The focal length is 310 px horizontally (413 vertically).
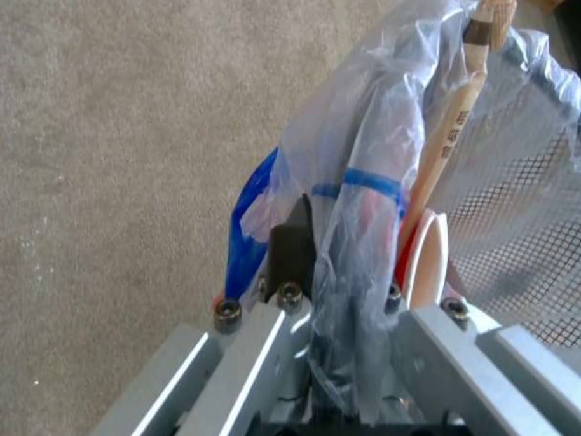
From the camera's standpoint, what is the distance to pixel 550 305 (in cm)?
18.9

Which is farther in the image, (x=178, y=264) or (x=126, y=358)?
(x=178, y=264)

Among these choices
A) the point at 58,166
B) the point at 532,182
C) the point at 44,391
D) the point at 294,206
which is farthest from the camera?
the point at 58,166

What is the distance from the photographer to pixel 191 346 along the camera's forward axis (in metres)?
0.080

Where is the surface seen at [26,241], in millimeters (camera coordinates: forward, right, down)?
(349, -300, 20)

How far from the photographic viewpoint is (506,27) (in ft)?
0.358

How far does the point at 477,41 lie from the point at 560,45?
79.80 inches

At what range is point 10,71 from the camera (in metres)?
0.376

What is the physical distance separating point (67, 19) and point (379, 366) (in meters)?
0.522

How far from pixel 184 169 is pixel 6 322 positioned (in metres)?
0.239

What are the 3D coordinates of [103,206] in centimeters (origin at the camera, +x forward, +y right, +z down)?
(39.5, -23.9, -1.1)

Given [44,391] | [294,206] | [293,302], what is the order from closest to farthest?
[293,302] → [294,206] → [44,391]

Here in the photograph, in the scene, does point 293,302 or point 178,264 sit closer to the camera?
point 293,302

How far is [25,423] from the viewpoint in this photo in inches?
12.51

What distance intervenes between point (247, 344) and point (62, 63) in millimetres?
471

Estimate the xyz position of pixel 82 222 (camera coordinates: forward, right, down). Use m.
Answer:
(0.380, -0.256, 0.005)

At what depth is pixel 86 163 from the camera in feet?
1.296

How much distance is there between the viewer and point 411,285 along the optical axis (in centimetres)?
15.0

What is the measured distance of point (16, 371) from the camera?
1.060 ft

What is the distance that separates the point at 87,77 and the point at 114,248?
18.0 centimetres

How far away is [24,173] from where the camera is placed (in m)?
0.361

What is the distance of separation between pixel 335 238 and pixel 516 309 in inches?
6.70
